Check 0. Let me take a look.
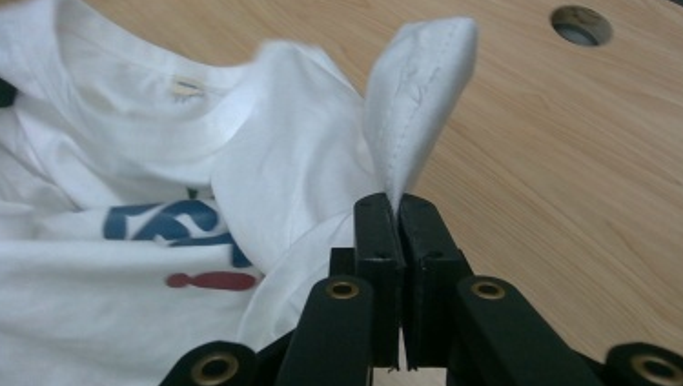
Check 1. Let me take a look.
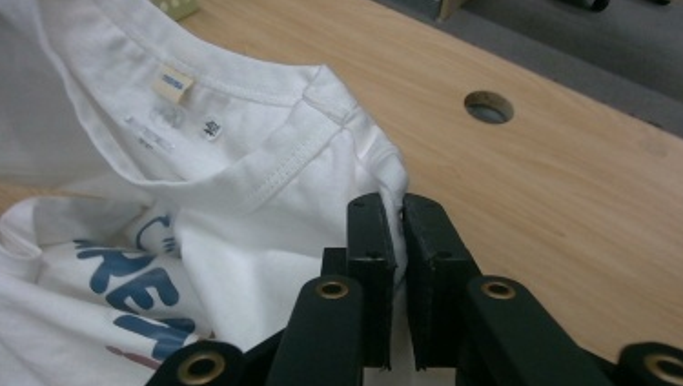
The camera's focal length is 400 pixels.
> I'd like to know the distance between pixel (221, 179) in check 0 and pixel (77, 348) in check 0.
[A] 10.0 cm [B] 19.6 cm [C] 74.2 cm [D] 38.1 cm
A
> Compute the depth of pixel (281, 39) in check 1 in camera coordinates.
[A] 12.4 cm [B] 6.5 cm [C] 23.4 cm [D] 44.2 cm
D
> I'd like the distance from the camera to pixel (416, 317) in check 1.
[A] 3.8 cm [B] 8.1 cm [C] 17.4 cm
B
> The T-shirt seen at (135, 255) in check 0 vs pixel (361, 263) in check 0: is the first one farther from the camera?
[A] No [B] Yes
B
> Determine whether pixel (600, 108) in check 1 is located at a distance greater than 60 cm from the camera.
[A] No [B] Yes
A
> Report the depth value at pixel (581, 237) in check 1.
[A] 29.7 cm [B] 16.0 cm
A
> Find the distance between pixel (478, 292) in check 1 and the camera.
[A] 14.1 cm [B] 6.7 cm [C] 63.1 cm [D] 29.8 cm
B
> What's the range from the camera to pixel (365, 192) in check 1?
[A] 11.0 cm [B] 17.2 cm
A
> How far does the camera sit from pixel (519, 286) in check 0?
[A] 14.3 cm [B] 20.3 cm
B
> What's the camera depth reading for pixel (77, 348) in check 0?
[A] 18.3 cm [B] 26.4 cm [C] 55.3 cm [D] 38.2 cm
A
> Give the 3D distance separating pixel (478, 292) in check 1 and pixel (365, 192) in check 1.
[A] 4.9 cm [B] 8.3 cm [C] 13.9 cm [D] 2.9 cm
A
